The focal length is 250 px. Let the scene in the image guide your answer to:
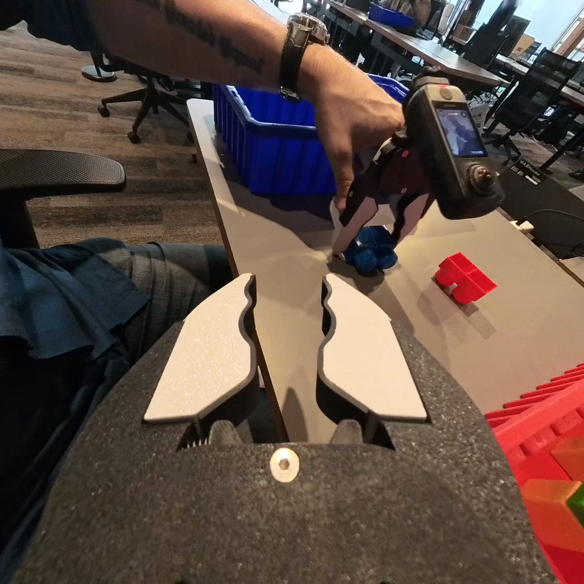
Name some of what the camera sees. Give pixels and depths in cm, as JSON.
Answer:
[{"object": "whole red block", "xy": [464, 278], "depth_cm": 31.3}, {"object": "blue bin", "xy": [278, 151], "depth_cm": 31.9}, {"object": "red bin", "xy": [543, 426], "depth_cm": 14.5}]

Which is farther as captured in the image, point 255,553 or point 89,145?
point 89,145

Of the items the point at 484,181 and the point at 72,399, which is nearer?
the point at 484,181

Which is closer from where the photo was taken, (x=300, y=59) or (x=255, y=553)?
(x=255, y=553)

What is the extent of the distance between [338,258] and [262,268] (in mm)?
106

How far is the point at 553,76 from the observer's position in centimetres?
265.3

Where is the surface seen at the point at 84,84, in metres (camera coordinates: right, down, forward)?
(-1.688, -1.693, 1.995)

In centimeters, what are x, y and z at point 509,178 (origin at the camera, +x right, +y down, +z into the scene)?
(52.9, -27.7, 59.6)

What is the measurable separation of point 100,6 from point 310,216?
28.8cm

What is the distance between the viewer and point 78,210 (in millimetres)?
1263

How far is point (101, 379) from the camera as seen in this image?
282 millimetres

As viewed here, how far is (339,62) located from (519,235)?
0.490 m

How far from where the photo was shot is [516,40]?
2.976 metres

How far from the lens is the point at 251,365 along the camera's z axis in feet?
0.248

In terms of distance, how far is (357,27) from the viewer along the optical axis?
96.37 inches

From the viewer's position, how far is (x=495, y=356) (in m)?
0.296

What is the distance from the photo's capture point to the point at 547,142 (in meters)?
4.372

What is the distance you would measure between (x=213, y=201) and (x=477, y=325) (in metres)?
0.401
